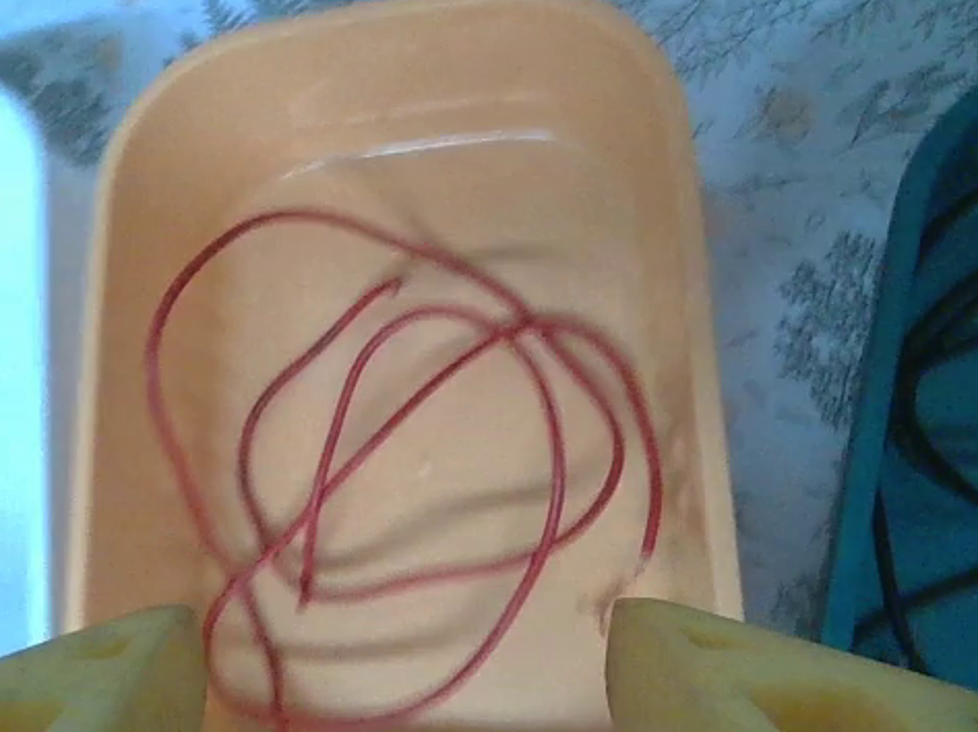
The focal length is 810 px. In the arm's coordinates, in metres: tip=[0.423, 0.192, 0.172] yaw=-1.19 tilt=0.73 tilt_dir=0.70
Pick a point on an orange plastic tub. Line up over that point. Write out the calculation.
Orange plastic tub: at (503, 125)
Going straight down, the gripper lands at: (546, 581)
Error right in the image ≈ -0.004 m
Error up in the image ≈ 0.142 m
Image right, in the arm's axes = (cos(yaw), sin(yaw)) = (cos(-1.19), sin(-1.19)) = (0.372, -0.928)
Image up, in the arm's axes = (-sin(yaw), cos(yaw)) = (0.928, 0.372)
Move = error right × image right + error up × image up = -0.004 × (0.372, -0.928) + 0.142 × (0.928, 0.372) = (0.130, 0.057) m
New position = tip + move = (0.423, 0.192) + (0.130, 0.057) = (0.553, 0.249) m
Distance to move = √(0.130² + 0.057²) = 0.142 m
Already lined up (within 0.02 m)? 0.142 ≥ 0.02, so no
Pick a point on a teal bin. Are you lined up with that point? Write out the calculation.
Teal bin: at (939, 575)
Going straight down, the gripper lands at: (546, 581)
Error right in the image ≈ 0.104 m
Error up in the image ≈ 0.001 m
Image right, in the arm's axes = (cos(yaw), sin(yaw)) = (cos(-1.19), sin(-1.19)) = (0.372, -0.928)
Image up, in the arm's axes = (-sin(yaw), cos(yaw)) = (0.928, 0.372)
Move = error right × image right + error up × image up = 0.104 × (0.372, -0.928) + 0.001 × (0.928, 0.372) = (0.040, -0.096) m
New position = tip + move = (0.423, 0.192) + (0.040, -0.096) = (0.463, 0.096) m
Distance to move = √(0.040² + (-0.096)²) = 0.104 m
Lined up (within 0.02 m)? 0.104 ≥ 0.02, so no
